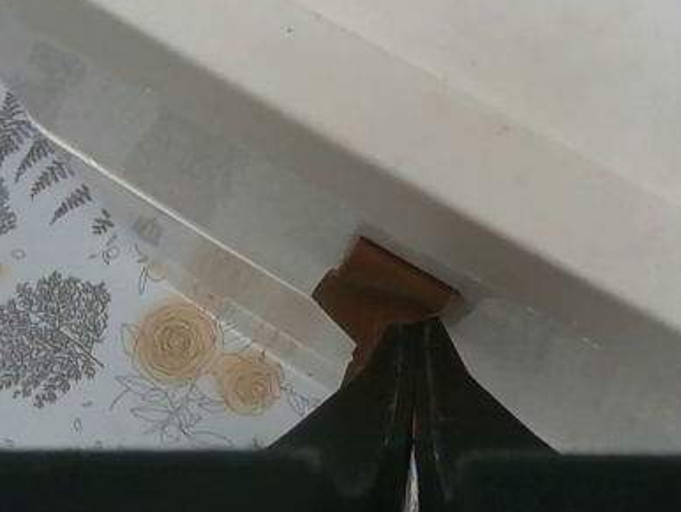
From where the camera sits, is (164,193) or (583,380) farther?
(164,193)

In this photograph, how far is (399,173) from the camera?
10.5 cm

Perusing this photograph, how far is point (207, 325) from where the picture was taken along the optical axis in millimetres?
345

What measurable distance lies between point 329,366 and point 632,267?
0.216 meters

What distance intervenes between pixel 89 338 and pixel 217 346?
0.061 meters

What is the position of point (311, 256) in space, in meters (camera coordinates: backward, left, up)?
(-0.177, 0.007, 0.000)

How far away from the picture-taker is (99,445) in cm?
32.9

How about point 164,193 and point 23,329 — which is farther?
point 23,329

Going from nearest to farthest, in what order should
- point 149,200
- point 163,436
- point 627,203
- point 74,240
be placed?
point 627,203
point 149,200
point 163,436
point 74,240

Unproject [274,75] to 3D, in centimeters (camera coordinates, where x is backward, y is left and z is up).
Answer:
(-10.9, 1.0, 2.8)

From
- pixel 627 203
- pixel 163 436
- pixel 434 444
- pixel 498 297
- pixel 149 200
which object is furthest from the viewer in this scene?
pixel 163 436

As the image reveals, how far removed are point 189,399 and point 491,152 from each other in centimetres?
26.1

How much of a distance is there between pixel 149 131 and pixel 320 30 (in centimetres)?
6.7

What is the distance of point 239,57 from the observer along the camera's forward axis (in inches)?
4.33

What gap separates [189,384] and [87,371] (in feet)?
0.157

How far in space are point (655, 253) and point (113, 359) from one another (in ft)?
0.953

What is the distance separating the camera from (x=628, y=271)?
3.89 inches

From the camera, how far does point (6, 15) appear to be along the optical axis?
0.461ft

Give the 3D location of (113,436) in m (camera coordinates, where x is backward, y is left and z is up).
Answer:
(-0.330, 0.102, -0.082)

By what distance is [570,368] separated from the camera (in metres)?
0.134

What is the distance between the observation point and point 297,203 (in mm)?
149

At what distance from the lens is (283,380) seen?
0.335 m

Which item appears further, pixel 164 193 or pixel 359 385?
pixel 164 193
